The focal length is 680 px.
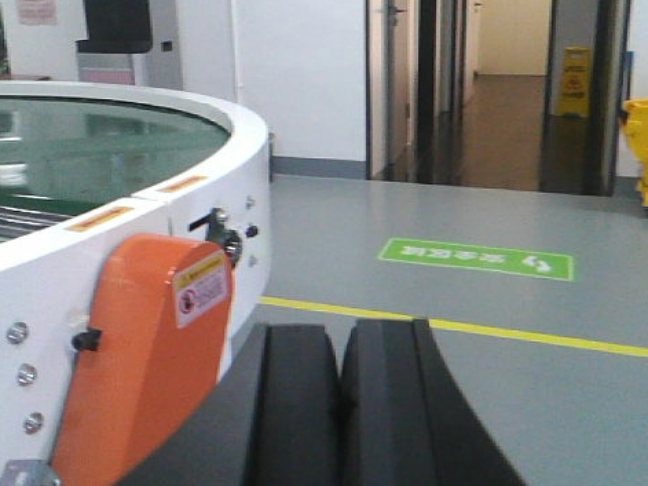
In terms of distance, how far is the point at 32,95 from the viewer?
69.91 inches

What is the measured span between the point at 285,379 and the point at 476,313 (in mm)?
2240

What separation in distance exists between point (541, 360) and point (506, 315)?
0.911 feet

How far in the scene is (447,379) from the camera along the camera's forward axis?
11.9cm

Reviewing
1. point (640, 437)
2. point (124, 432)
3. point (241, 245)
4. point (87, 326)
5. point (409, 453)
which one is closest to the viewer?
point (409, 453)

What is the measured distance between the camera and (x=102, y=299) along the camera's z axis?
671mm

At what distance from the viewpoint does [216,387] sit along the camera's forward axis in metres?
0.11

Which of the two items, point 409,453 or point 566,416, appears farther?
point 566,416

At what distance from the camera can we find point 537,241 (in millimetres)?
2876

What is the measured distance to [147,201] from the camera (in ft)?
2.56

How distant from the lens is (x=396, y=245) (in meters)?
2.89

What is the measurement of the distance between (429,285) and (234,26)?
2.08 meters

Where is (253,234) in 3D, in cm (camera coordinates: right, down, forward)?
(-9.5, -1.1, 93.8)

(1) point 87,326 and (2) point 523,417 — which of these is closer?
(1) point 87,326

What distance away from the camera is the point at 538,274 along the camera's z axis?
2.55m

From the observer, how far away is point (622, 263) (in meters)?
2.62

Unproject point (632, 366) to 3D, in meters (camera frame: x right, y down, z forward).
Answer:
(0.871, 0.348, 1.940)

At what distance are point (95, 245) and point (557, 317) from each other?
6.091 feet

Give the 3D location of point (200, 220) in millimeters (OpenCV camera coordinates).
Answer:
(-152, -27, 847)

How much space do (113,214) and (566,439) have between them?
1.33m

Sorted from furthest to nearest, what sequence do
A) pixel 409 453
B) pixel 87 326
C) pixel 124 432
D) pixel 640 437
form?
pixel 640 437
pixel 87 326
pixel 124 432
pixel 409 453

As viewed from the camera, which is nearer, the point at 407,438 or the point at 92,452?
the point at 407,438

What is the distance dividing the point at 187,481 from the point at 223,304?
0.65m
